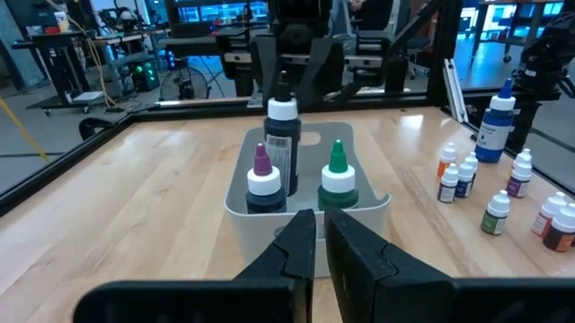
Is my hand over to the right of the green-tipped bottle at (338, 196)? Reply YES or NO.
NO
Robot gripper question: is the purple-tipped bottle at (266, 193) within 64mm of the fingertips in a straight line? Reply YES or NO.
NO
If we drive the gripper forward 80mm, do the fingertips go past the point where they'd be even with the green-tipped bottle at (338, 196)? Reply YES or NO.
NO
